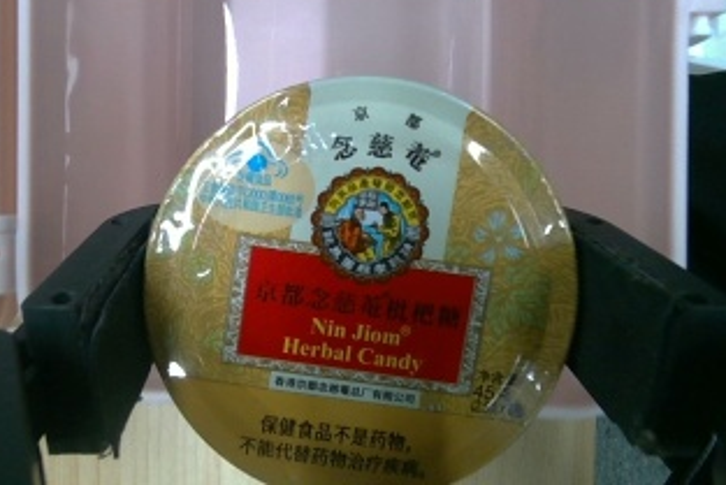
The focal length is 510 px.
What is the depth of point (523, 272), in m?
0.07
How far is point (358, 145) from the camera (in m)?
0.07
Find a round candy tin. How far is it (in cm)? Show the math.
Position in the image: (360, 291)
Opposite edges: (147, 279), (574, 279)
Span in the image = 574 - 147 = 427 px
Actual span ≈ 6.1 cm
Distance = focal length · actual span / span in the image = 510 · 6.1 / 427 = 7.3 cm
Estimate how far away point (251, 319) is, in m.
0.07
